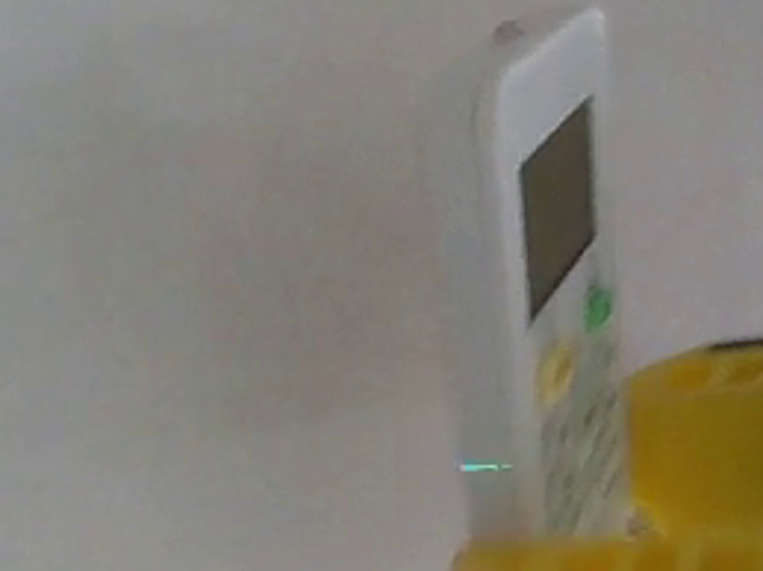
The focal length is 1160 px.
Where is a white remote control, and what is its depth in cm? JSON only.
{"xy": [511, 130], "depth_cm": 17.2}
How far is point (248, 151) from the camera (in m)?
0.254
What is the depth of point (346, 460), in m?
0.290
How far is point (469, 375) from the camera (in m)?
0.185
